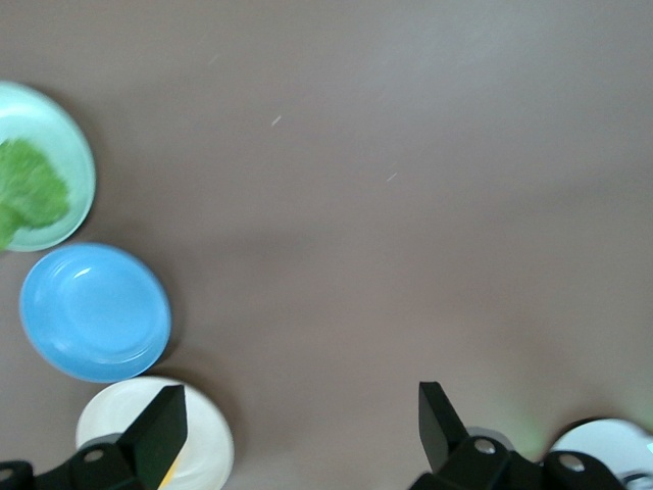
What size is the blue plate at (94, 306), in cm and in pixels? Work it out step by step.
Physical size ≈ 19.9 cm
Edges: (20, 313), (169, 313)
Size in the image = 169 - 20 = 149 px
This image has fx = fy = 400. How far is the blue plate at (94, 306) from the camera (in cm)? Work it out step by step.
Distance from the camera = focal length · physical size / size in the image = 400 · 19.9 / 149 = 53.4 cm
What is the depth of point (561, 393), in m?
0.57
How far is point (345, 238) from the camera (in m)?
0.53
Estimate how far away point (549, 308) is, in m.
0.54
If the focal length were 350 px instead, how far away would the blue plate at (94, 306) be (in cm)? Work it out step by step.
Distance from the camera = focal length · physical size / size in the image = 350 · 19.9 / 149 = 46.7 cm
